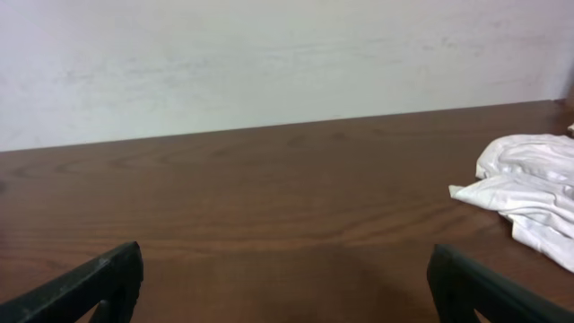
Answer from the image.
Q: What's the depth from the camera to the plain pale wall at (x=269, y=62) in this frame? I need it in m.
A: About 0.550m.
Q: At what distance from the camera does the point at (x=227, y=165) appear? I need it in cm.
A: About 49.3cm.
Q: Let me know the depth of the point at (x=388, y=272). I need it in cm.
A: About 28.3cm.
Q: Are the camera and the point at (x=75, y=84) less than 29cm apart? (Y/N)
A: N.
